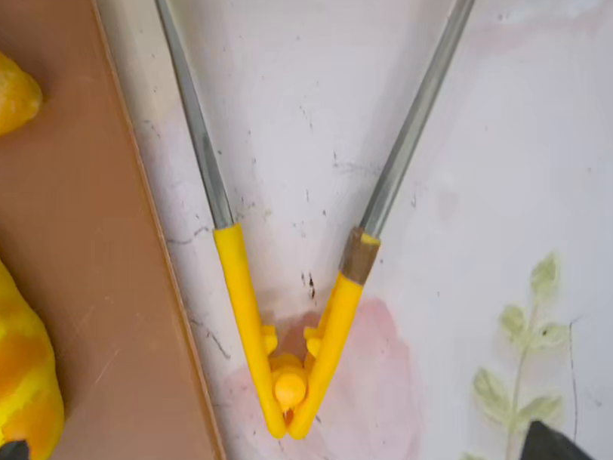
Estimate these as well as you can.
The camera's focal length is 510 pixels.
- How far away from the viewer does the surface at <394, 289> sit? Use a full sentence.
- From the lens, the surface at <394, 289> is about 0.290 m away.
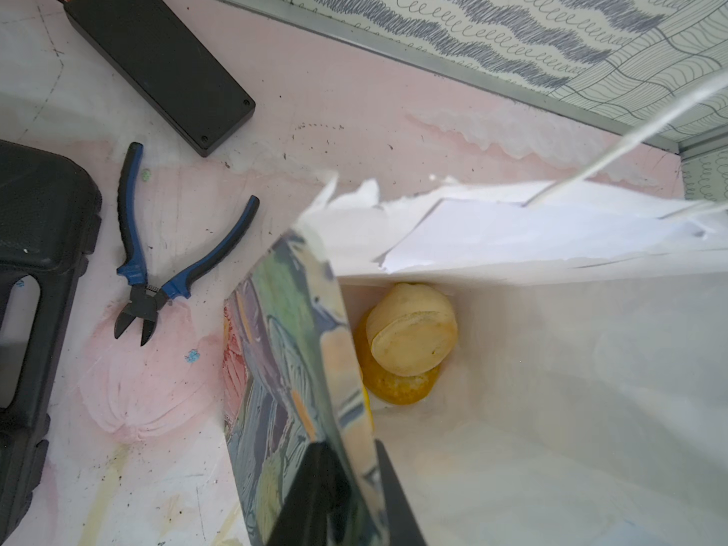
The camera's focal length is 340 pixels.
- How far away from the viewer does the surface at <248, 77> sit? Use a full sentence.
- From the lens, the surface at <248, 77> is about 0.325 m away.
